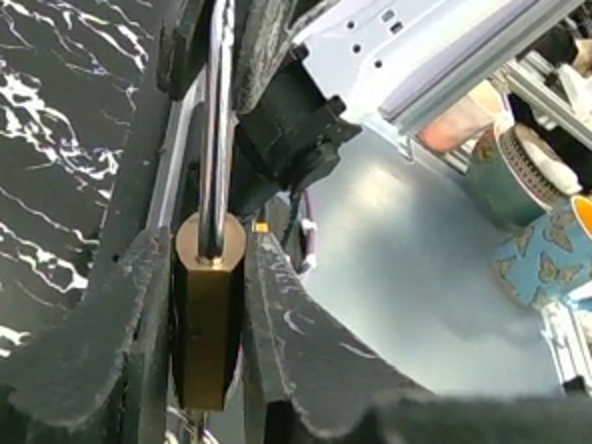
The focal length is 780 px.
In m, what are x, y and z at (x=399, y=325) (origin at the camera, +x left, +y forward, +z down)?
(-0.092, 0.736, 0.092)

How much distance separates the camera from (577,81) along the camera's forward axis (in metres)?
1.517

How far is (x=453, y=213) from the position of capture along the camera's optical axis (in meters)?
0.941

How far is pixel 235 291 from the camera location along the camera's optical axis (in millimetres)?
133

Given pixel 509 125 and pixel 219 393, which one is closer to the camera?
pixel 219 393

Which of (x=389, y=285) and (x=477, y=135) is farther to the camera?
(x=477, y=135)

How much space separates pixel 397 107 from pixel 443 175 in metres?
0.103

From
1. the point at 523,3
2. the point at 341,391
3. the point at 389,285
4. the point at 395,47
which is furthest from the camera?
the point at 523,3

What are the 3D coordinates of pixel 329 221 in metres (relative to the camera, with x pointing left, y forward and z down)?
(-0.030, 0.751, -0.002)

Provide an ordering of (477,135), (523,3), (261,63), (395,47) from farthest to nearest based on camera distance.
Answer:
(477,135), (523,3), (395,47), (261,63)

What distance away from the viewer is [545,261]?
0.884 meters

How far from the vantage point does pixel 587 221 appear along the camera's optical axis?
90.0 cm

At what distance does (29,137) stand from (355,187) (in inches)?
14.79

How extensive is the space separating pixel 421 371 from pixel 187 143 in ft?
0.946

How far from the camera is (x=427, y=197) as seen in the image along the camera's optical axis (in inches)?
36.23

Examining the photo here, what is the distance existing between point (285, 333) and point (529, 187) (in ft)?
2.856

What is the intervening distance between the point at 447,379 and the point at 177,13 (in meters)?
0.661

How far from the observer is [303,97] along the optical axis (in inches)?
21.70

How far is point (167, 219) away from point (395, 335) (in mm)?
245

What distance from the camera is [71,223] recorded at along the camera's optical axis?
1.733 ft

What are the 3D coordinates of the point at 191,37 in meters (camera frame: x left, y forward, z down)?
(0.017, 0.121, -0.029)

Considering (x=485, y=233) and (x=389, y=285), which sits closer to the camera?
(x=389, y=285)

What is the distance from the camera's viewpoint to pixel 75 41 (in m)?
0.637
